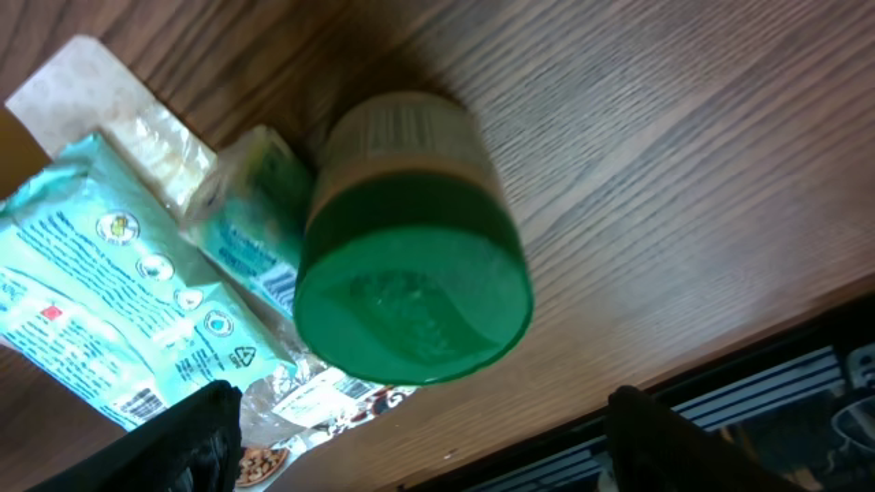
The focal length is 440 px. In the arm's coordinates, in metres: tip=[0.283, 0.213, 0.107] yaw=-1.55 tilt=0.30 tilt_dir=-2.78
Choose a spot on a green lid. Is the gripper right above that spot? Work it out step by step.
Green lid: at (414, 302)
Going straight down, the gripper lands at: (421, 301)
Offset right in the image ≈ -0.002 m
Offset up in the image ≈ -0.001 m
Image right, in the arm's axes = (cos(yaw), sin(yaw)) = (cos(-1.55), sin(-1.55)) = (0.021, -1.000)
Image up, in the arm's axes = (-sin(yaw), cos(yaw)) = (1.000, 0.021)
Move = offset right × image right + offset up × image up = -0.002 × (0.021, -1.000) + (-0.001) × (1.000, 0.021) = (-0.001, 0.002) m
Target = tip + move = (0.283, 0.213) + (-0.001, 0.002) = (0.282, 0.215) m
Distance to move = √((-0.001)² + 0.002²) = 0.002 m
Lined up (within 0.02 m)? 0.002 < 0.02, so yes
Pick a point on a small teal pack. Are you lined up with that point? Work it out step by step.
Small teal pack: at (123, 315)
Going straight down, the gripper lands at: (421, 301)
Offset right in the image ≈ -0.117 m
Offset up in the image ≈ -0.049 m
Image right, in the arm's axes = (cos(yaw), sin(yaw)) = (cos(-1.55), sin(-1.55)) = (0.021, -1.000)
Image up, in the arm's axes = (-sin(yaw), cos(yaw)) = (1.000, 0.021)
Move = offset right × image right + offset up × image up = -0.117 × (0.021, -1.000) + (-0.049) × (1.000, 0.021) = (-0.051, 0.116) m
Target = tip + move = (0.283, 0.213) + (-0.051, 0.116) = (0.232, 0.329) m
Distance to move = √((-0.051)² + 0.116²) = 0.127 m
Lined up (within 0.02 m)? 0.127 ≥ 0.02, so no
